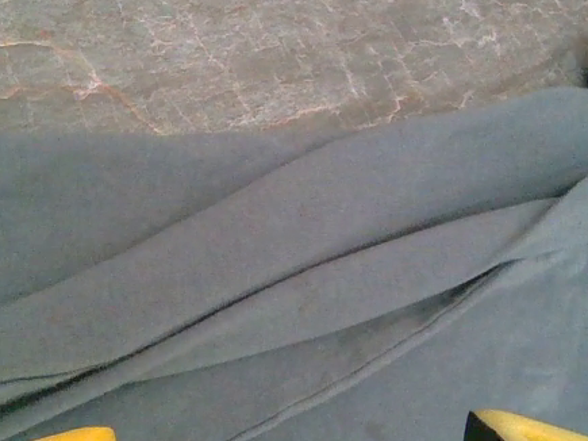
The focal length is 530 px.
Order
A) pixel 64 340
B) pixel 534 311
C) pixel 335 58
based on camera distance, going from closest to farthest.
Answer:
pixel 64 340 < pixel 335 58 < pixel 534 311

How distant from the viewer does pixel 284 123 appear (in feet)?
0.75

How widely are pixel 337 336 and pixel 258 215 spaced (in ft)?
0.20

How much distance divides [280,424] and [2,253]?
11.5 cm

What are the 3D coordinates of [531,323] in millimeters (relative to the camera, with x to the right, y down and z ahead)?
(120, 52, 268)

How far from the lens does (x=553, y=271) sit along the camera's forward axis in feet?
0.93

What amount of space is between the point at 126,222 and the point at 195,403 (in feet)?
0.23

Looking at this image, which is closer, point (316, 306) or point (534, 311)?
point (316, 306)

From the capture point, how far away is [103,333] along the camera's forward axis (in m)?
0.17

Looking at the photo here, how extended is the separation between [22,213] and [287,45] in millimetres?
132

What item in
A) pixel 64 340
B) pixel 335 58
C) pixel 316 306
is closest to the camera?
pixel 64 340

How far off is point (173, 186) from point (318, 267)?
0.06 m

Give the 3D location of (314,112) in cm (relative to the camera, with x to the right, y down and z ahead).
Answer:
(0.9, -4.7, 23.7)

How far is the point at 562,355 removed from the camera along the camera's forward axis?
273 millimetres

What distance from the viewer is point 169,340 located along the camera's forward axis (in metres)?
0.18

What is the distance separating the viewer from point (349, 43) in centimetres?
25.5

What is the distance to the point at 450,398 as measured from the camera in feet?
0.77

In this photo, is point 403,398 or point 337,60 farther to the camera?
point 337,60

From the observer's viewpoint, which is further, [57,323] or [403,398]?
[403,398]

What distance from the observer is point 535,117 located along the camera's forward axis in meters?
0.28

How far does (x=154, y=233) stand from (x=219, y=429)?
0.245ft

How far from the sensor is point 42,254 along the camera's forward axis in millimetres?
175

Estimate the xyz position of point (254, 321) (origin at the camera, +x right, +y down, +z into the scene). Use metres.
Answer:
(-0.015, 0.038, 0.198)
